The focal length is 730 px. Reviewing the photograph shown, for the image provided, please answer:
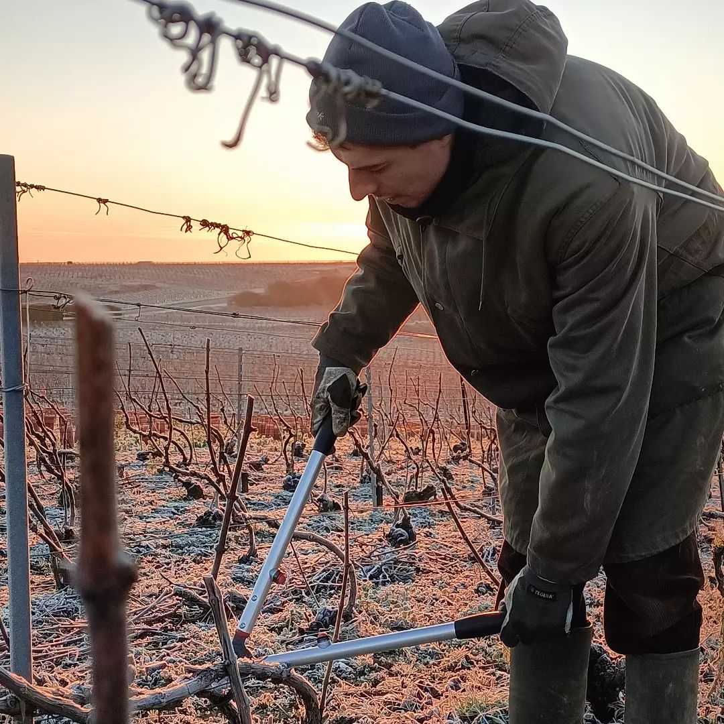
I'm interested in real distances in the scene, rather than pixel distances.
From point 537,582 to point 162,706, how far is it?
103 cm

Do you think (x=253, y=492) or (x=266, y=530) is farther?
(x=253, y=492)

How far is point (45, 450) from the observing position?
4559 mm

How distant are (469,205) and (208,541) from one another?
404 centimetres

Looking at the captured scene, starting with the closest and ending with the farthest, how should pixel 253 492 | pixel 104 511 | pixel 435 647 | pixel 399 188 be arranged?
pixel 104 511 < pixel 399 188 < pixel 435 647 < pixel 253 492

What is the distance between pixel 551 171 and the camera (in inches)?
59.0

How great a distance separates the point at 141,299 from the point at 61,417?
86.6 feet

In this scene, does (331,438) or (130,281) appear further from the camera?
(130,281)

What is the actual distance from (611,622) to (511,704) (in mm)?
454

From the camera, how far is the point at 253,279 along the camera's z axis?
44.4 m

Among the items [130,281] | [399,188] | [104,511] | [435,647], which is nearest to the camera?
[104,511]

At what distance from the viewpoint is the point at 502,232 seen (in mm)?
1600

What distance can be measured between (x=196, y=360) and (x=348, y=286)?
85.0 ft

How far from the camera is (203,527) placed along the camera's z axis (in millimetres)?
5445

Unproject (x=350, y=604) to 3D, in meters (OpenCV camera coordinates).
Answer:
(-0.05, 1.20, 3.62)

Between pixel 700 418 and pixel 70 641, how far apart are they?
296 centimetres

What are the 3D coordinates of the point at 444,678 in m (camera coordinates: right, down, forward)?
(0.34, 1.32, 3.05)

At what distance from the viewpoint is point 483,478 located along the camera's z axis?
674cm

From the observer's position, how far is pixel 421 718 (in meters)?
2.74

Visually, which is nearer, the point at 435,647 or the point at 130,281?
the point at 435,647

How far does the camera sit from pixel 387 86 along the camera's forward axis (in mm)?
1405

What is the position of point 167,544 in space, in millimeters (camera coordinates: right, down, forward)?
(-1319, 1242, 4965)

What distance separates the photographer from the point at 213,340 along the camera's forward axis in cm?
3030
